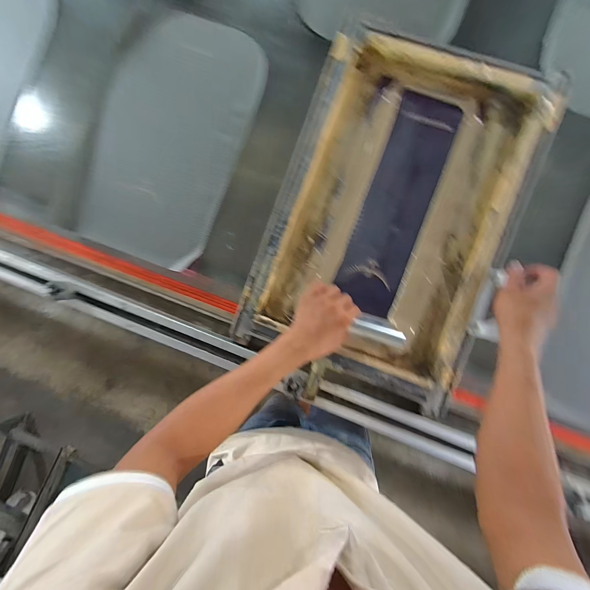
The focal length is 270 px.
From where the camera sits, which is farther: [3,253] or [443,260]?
[3,253]

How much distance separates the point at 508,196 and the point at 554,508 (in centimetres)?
46.6

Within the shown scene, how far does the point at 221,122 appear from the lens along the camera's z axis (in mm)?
560

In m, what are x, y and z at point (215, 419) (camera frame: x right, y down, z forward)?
(-0.098, 0.153, 0.332)

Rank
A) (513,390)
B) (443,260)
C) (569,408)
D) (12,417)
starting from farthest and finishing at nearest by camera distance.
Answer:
(12,417)
(569,408)
(443,260)
(513,390)

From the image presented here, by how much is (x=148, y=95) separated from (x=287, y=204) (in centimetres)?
38.8

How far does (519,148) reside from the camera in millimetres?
483

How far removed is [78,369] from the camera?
1.499 metres

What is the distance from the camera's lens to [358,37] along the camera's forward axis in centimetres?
50.1

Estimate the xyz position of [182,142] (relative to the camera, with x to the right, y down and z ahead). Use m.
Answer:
(-0.244, -0.330, 0.576)

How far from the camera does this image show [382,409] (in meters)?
0.518

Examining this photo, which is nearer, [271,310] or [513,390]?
[513,390]

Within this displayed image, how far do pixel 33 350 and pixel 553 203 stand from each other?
2192 millimetres

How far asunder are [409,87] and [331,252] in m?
0.357

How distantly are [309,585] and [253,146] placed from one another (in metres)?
0.622

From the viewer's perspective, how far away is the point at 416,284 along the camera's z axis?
0.517 metres

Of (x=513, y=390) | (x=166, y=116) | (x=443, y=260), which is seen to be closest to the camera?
(x=513, y=390)

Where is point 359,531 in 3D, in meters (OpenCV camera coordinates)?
(0.060, 0.220, 0.251)

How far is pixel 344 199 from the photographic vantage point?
20.84 inches

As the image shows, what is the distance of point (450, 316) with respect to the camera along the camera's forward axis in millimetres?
505

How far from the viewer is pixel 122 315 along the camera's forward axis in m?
0.559

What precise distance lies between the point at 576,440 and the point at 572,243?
54.8cm

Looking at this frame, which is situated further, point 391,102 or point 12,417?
point 12,417
